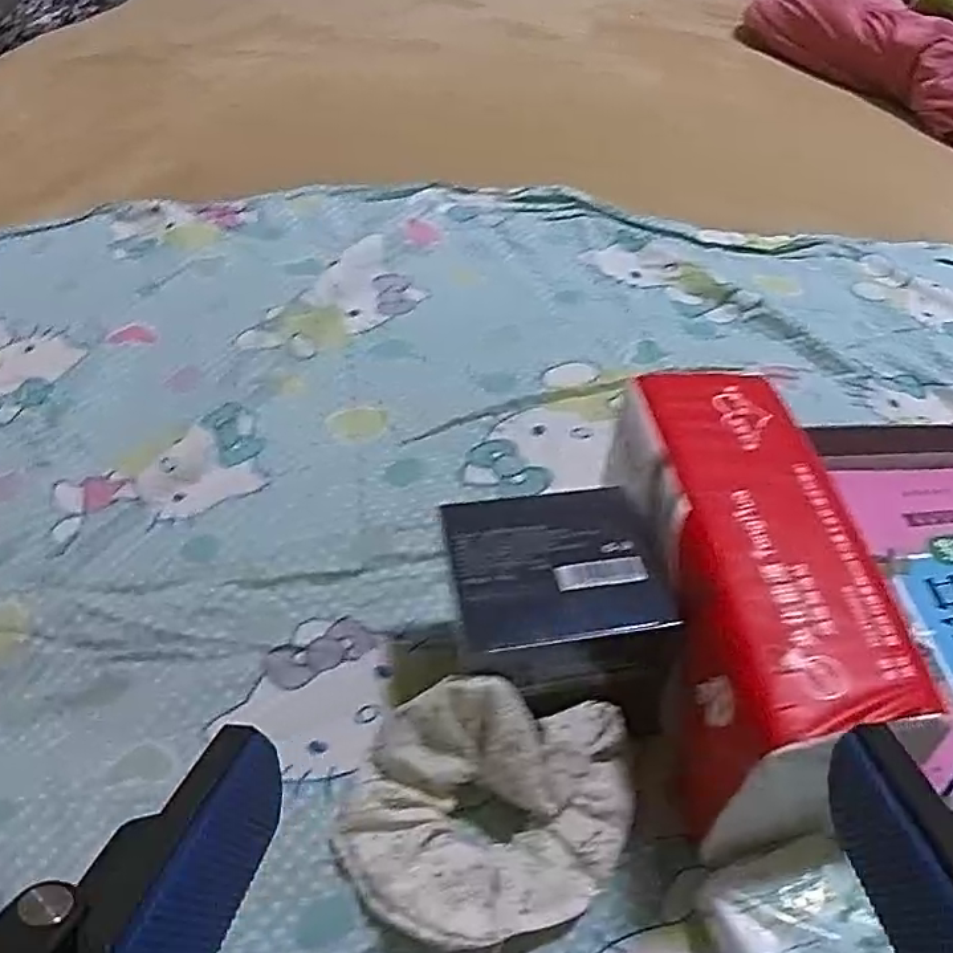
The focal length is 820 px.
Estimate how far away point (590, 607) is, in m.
0.274
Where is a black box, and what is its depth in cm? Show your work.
Position in the image: (557, 578)
Edge pixels: (460, 628), (672, 602)
Span in pixels = sqrt((672 - 460)**2 + (628 - 602)**2) = 214 px
Physical span ~ 7.3 cm
Depth = focal length * physical span / span in pixels = 820 * 7.3 / 214 = 28.0 cm
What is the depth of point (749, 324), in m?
0.527
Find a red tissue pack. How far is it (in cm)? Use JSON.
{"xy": [801, 650], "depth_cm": 24.3}
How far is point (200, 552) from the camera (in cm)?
33.6
